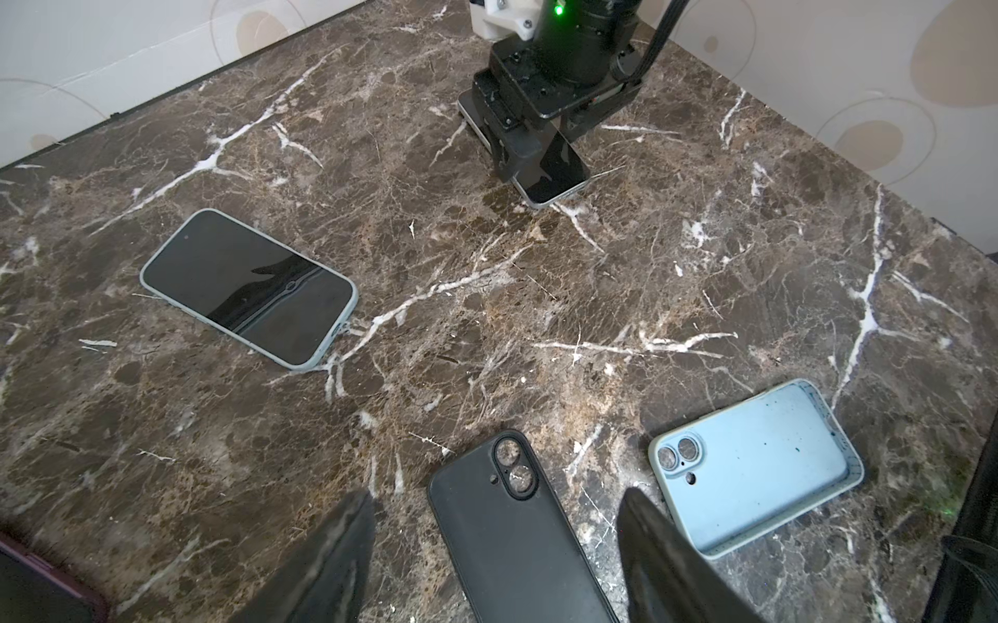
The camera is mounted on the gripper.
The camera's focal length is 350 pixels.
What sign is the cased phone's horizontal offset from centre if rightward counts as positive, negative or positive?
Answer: Negative.
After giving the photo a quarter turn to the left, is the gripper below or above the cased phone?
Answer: Above.
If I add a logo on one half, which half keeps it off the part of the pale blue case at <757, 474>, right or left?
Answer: Left.
